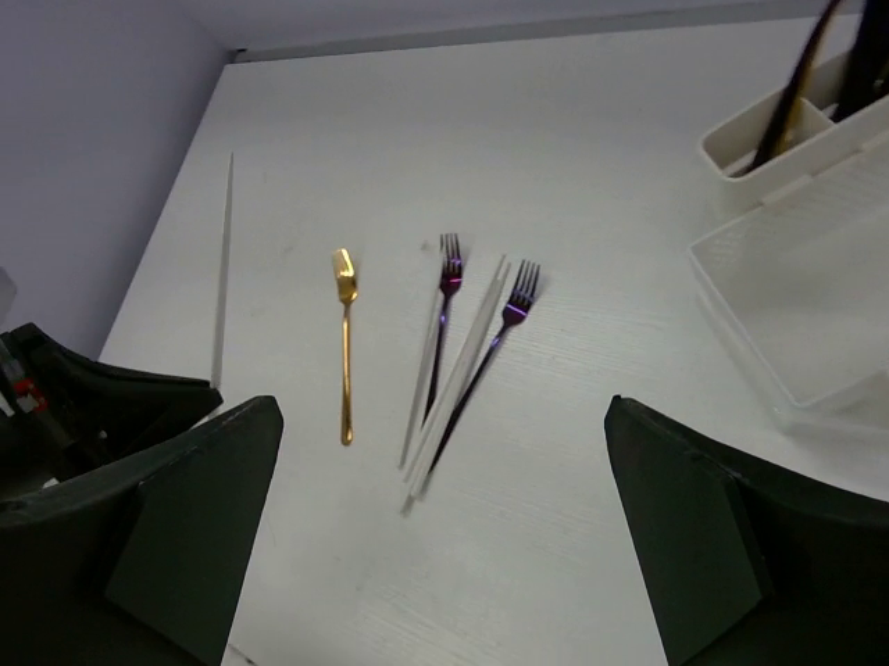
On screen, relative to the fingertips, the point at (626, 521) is lower.
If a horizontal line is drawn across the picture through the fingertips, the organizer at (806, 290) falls above it.
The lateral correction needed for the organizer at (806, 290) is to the right.
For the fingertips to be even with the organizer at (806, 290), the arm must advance 20 centimeters.
